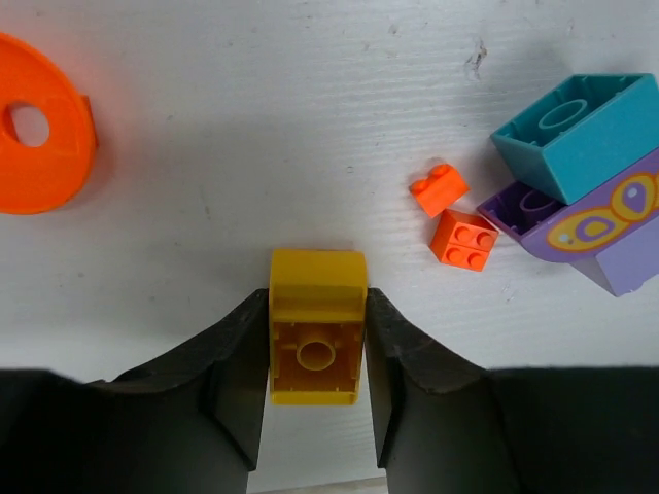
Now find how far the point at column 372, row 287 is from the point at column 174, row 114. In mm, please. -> 89
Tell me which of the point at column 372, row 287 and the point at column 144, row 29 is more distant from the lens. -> point at column 372, row 287
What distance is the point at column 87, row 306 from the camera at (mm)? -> 146
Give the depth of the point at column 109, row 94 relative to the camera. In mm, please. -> 119
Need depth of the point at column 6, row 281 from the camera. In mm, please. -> 141
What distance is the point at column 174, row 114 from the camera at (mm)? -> 122
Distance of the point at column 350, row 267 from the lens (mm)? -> 134
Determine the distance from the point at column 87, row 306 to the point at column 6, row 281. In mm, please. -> 27
